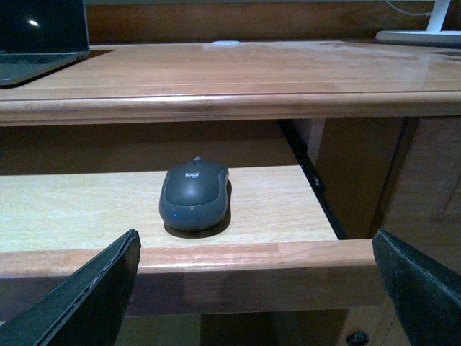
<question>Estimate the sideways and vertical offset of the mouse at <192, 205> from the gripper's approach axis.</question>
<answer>left: 3.8 centimeters, down: 6.1 centimeters</answer>
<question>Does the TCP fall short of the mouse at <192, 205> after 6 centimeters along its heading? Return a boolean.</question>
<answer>true</answer>
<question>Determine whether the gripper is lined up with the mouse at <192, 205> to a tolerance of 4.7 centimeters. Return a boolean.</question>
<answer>false</answer>
